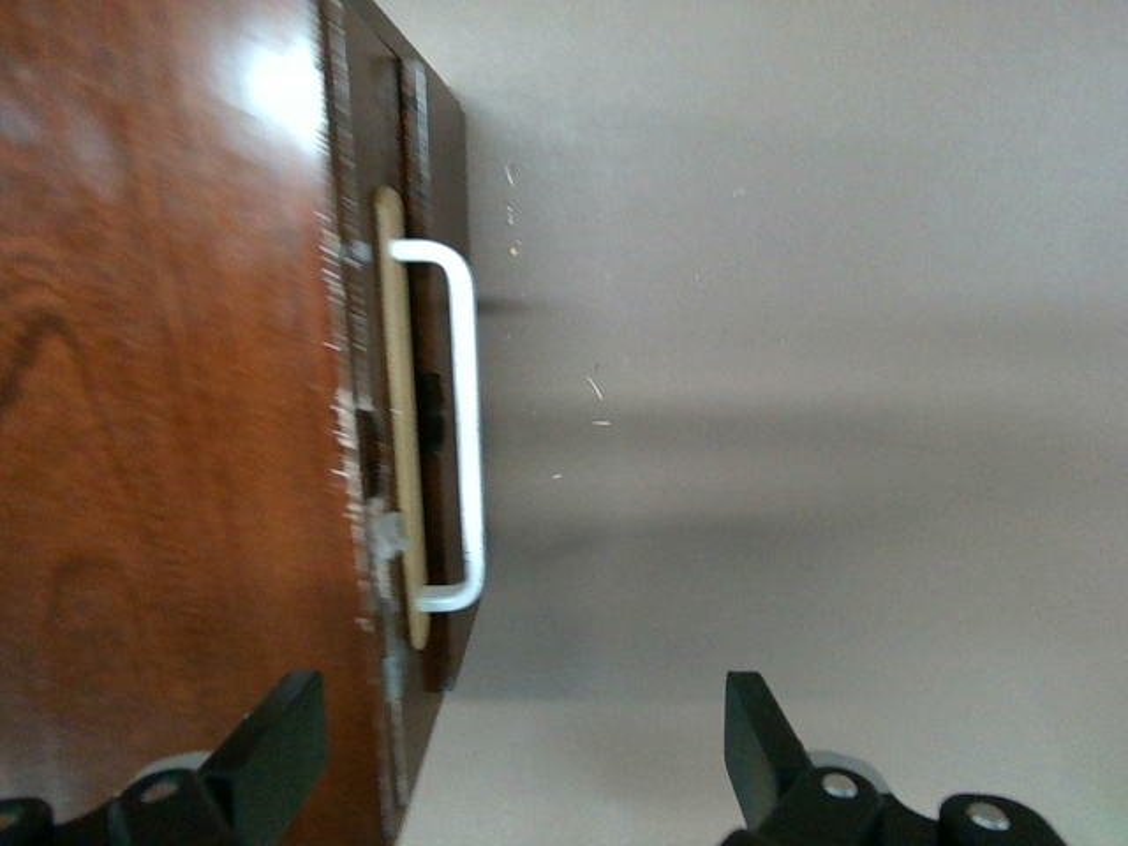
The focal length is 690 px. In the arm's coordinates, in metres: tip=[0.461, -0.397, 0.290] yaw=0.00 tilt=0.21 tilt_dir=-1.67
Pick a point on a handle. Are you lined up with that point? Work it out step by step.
Handle: at (462, 425)
Going straight down, the gripper lands at: (563, 393)
Gap right in the picture ≈ -0.038 m
Gap up in the picture ≈ 0.025 m, after correcting for the viewing angle (in raw pixels, the point is below the landing spot)
Picture right, in the arm's axes = (cos(yaw), sin(yaw)) = (cos(0.00), sin(0.00)) = (1.000, 0.000)
Picture up, in the arm's axes = (-sin(yaw), cos(yaw)) = (0.000, 1.000)
Move = gap right * picture right + gap up * picture up = -0.038 * (1.000, 0.000) + 0.025 * (0.000, 1.000) = (-0.038, 0.025) m
Target = tip + move = (0.461, -0.397) + (-0.038, 0.025) = (0.423, -0.372) m
Distance to move = sqrt((-0.038)^2 + 0.025^2) = 0.045 m
Lined up (within 0.02 m)? 0.045 >= 0.02, so no
